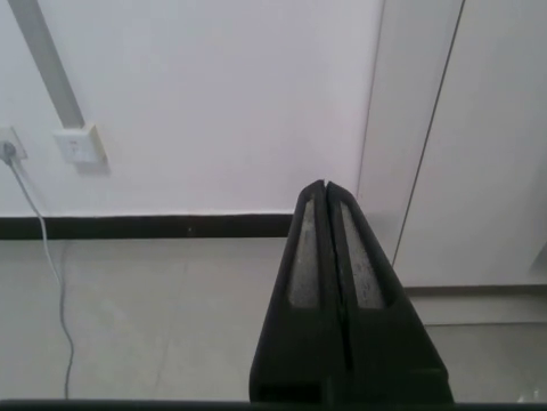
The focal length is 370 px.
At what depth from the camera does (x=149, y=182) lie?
738mm

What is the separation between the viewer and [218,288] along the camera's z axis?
0.733 meters

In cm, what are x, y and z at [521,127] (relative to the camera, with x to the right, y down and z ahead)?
(28.6, -9.0, 40.7)

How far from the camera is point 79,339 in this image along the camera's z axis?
2.193ft

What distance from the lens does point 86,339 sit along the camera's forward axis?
0.668m

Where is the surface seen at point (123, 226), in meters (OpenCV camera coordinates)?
(-0.315, 0.045, 0.788)

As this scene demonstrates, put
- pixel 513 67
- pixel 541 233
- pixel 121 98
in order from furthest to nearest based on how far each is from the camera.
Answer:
pixel 121 98
pixel 541 233
pixel 513 67

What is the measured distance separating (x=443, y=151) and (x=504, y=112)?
7.5 cm

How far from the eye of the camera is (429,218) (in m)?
0.492

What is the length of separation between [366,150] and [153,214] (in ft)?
1.486

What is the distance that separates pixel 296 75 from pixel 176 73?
198 millimetres

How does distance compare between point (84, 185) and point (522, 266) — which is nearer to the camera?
point (522, 266)

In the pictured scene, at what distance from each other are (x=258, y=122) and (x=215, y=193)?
17.8 cm

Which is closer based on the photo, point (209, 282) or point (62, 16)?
point (62, 16)

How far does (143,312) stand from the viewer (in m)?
0.701

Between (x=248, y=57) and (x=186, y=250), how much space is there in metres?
0.413

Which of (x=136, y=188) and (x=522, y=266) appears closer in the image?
(x=522, y=266)

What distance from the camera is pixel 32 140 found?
0.683 m

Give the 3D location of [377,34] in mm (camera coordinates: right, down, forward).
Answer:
(164, -270, 575)

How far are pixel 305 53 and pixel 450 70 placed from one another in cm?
28.7

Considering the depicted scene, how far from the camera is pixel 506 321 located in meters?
0.680

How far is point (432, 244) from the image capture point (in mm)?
526

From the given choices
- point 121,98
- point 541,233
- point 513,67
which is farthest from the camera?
point 121,98
